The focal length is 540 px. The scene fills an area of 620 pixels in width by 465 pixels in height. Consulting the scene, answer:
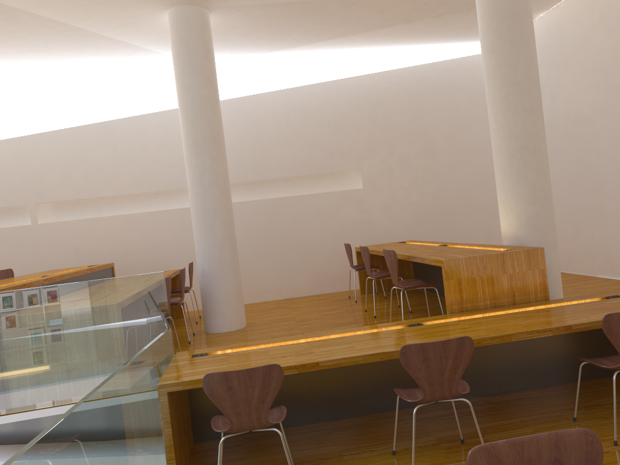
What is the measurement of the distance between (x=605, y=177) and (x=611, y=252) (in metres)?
0.82

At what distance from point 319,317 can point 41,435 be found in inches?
156

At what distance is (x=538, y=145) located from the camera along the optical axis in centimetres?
432

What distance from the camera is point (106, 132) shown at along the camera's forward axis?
7051 mm

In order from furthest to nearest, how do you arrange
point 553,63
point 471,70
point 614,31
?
1. point 471,70
2. point 553,63
3. point 614,31

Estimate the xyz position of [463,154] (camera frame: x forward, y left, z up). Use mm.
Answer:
(7603, -2173, 1102)

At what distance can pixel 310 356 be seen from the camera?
9.90ft

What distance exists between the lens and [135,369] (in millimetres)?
2725

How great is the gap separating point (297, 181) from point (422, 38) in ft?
8.25

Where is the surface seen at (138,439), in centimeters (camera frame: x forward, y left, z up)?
(264, 84, -102)

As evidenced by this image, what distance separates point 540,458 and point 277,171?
6107mm

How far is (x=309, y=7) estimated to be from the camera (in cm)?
564

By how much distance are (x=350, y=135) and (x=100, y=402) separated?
5.77 metres

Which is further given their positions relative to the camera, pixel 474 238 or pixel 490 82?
pixel 474 238

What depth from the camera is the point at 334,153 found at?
7393 mm

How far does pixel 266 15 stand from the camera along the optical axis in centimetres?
574

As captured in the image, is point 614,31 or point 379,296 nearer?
point 614,31

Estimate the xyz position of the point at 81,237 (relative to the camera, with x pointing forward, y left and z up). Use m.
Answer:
(7.02, 2.99, -0.06)

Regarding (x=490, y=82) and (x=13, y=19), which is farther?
(x=13, y=19)

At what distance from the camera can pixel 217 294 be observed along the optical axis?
17.5 feet

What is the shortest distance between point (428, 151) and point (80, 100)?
188 inches

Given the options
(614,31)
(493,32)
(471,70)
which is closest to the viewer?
(493,32)

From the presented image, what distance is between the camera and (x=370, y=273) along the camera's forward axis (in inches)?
208
